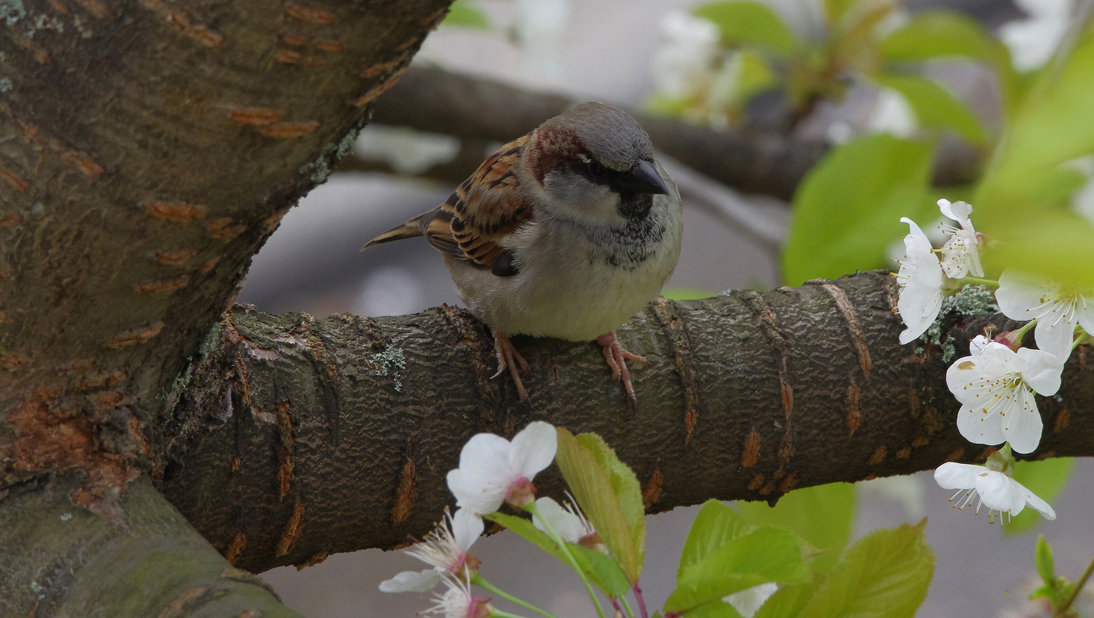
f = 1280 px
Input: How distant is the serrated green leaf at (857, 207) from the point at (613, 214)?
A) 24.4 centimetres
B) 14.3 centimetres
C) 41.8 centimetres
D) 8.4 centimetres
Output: D) 8.4 centimetres
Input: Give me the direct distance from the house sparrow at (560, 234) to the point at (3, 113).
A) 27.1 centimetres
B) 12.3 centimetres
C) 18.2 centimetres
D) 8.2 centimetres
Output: C) 18.2 centimetres
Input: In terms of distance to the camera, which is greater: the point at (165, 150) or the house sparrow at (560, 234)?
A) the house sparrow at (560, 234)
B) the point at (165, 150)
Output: A) the house sparrow at (560, 234)
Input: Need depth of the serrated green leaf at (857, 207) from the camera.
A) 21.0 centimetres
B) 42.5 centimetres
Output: B) 42.5 centimetres
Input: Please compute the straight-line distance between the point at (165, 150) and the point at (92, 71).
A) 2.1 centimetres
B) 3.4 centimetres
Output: A) 2.1 centimetres
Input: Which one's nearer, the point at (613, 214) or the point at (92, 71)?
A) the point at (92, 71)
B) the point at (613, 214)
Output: A) the point at (92, 71)
